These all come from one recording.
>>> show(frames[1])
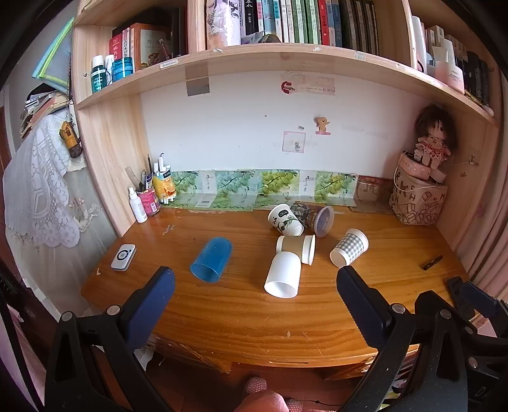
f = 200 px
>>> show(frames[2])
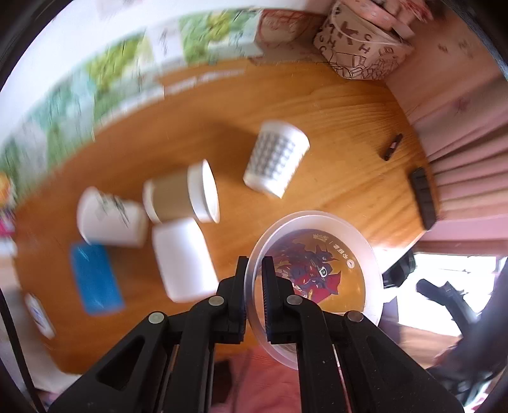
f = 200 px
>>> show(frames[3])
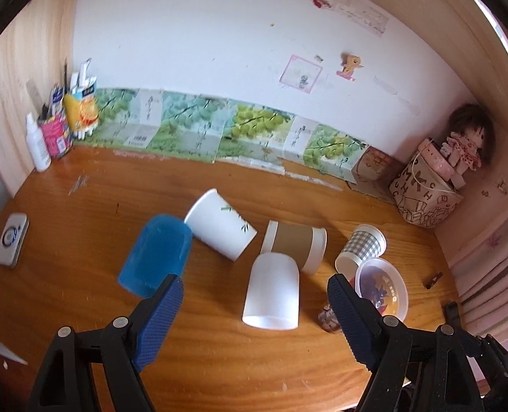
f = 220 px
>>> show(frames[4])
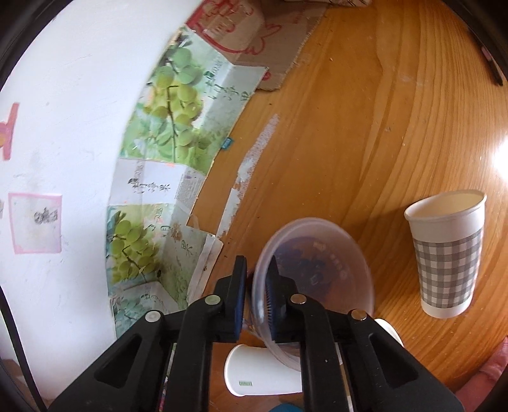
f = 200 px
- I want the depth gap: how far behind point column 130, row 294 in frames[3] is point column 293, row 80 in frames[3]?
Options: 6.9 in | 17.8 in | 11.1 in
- 6.9 in
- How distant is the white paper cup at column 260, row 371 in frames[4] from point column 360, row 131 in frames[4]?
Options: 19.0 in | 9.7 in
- 9.7 in
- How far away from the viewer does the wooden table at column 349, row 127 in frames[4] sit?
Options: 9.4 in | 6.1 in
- 6.1 in
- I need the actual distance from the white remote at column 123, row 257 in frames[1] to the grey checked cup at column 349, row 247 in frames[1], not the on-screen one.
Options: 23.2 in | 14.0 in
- 23.2 in
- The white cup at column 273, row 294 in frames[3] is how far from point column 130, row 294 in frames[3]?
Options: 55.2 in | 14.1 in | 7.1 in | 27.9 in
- 7.1 in
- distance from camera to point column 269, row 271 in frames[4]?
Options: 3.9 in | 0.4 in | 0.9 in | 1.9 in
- 3.9 in
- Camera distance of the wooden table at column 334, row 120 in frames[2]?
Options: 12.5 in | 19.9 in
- 12.5 in
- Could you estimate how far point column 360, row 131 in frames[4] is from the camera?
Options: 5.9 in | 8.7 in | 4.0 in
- 5.9 in
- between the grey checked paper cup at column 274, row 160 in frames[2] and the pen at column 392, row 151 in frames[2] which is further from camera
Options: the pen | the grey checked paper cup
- the pen
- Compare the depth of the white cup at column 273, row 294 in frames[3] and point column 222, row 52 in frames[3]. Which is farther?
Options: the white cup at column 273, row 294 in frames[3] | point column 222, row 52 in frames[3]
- point column 222, row 52 in frames[3]
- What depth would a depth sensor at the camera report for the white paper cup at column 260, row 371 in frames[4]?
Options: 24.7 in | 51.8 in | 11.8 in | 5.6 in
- 5.6 in
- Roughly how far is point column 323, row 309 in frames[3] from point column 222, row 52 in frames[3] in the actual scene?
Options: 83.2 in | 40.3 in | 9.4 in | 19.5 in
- 19.5 in
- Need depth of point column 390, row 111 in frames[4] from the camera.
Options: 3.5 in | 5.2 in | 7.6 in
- 5.2 in
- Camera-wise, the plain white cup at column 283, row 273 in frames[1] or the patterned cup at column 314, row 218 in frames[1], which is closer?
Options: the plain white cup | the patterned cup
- the plain white cup
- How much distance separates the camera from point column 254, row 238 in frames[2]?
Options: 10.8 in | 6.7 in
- 10.8 in
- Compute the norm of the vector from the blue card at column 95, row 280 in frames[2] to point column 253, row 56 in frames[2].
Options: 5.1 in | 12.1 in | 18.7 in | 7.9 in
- 18.7 in
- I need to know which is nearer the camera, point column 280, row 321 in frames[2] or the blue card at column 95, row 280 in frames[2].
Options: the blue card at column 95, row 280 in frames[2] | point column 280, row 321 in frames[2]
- point column 280, row 321 in frames[2]
